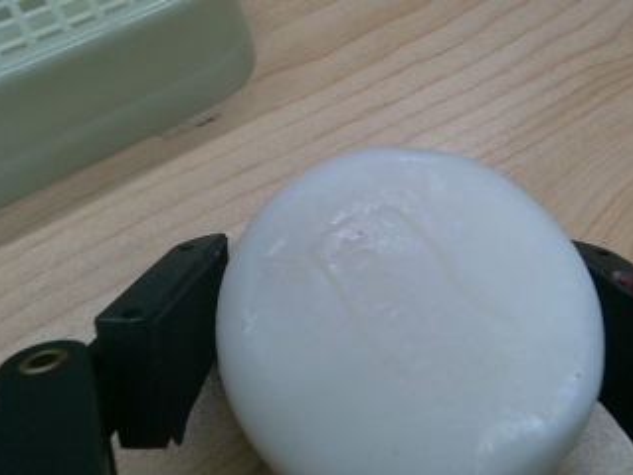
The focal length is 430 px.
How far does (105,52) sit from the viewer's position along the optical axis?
10.5cm

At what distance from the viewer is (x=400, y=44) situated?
0.458 feet

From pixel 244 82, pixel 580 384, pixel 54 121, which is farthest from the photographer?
pixel 244 82

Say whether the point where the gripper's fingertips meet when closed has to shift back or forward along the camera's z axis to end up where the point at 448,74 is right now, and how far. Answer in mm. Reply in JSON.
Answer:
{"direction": "forward", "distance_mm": 21}

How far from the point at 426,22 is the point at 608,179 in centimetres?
7.7

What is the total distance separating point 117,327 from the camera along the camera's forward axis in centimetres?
6.4

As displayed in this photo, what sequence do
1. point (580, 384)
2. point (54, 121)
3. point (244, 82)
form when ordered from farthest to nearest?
point (244, 82) > point (54, 121) > point (580, 384)

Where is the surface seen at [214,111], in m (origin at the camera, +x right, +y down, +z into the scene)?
(-0.030, -0.038, 0.132)

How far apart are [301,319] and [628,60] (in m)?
0.141

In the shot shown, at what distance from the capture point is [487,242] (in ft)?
0.230

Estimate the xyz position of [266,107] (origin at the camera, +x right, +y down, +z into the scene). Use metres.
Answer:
(-0.015, -0.039, 0.131)

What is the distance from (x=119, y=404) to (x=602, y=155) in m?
0.133

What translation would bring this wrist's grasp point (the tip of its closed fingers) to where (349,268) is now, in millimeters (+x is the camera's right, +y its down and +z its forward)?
(-12, -3, -43)

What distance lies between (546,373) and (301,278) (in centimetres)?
4.0

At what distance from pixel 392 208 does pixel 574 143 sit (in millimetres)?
81

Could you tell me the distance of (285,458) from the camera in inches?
2.43

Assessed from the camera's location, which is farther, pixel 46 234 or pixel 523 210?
pixel 46 234

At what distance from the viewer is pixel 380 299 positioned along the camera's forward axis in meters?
0.067

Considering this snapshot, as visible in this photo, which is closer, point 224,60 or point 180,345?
point 180,345

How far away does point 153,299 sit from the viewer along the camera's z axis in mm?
69

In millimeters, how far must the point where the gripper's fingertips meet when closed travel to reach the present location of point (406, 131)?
42

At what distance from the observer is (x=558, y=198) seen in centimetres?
11.3

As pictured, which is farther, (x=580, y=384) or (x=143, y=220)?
(x=143, y=220)

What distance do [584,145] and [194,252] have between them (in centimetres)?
11.1

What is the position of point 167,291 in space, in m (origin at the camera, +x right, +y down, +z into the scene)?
(-0.024, 0.009, 0.072)

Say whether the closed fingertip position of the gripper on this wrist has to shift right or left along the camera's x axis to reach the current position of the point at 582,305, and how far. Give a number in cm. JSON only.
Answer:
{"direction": "right", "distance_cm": 2.5}

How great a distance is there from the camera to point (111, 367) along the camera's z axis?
0.217 feet
